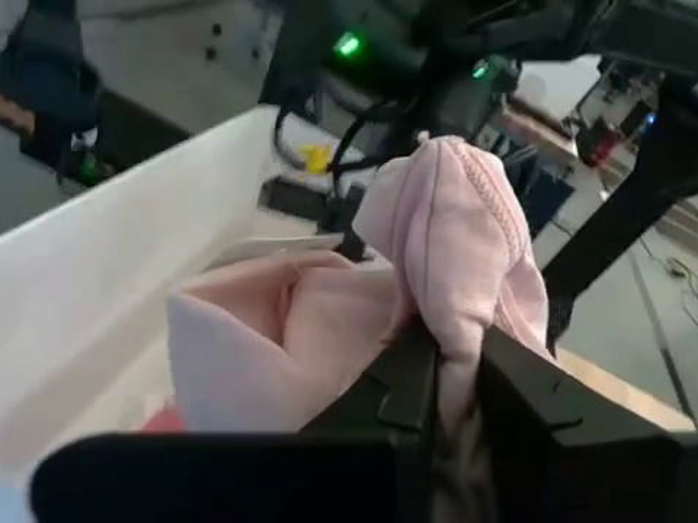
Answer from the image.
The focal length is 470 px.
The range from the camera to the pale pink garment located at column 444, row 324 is 9.0cm.
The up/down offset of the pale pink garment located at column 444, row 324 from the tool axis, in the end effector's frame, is 1.2cm up.
